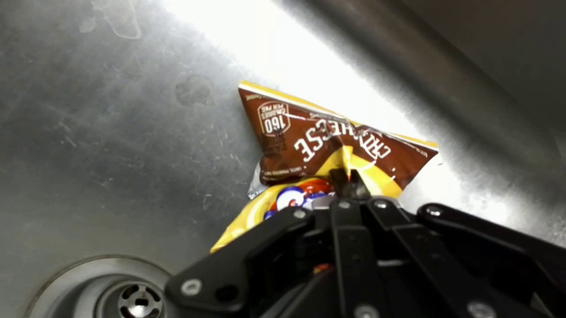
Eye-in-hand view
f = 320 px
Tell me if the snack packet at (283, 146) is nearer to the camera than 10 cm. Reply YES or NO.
NO

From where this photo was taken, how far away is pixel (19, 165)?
Close to 20.3 cm.

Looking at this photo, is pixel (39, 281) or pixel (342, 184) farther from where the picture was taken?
Pixel (39, 281) is the more distant one.

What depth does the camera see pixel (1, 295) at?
Estimated at 20.7 cm.

